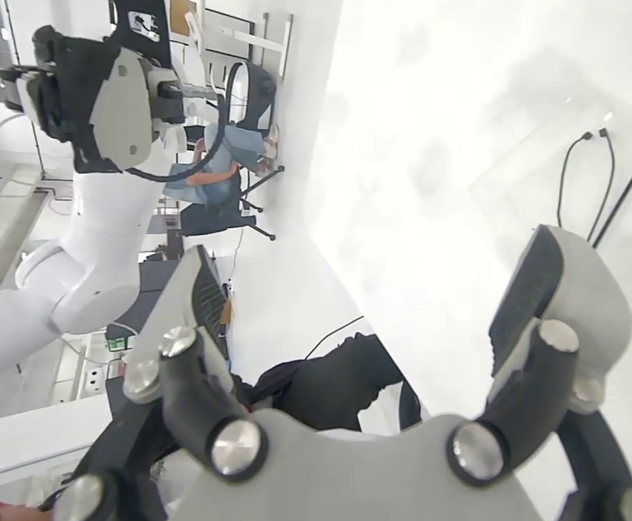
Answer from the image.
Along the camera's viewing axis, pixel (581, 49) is 17 cm out.
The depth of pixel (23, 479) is 429 cm.
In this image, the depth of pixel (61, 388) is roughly 478 cm.
